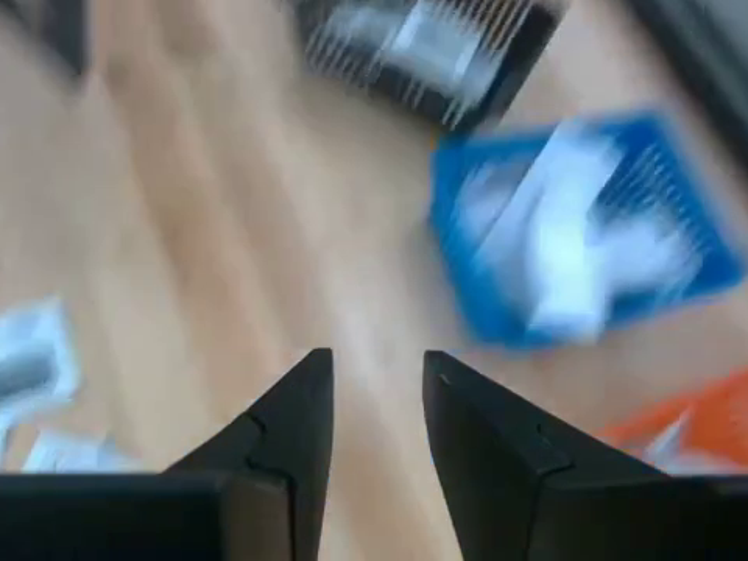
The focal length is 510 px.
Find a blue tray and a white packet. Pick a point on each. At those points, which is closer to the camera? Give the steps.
Blue tray: pixel (653, 181), depth ≈ 30.1 cm
White packet: pixel (21, 365), depth ≈ 26.0 cm
Compare the depths: 26.0 < 30.1
Closer to the camera: white packet
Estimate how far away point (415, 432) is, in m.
0.28
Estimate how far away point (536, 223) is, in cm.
28.1
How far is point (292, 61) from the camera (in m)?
0.35
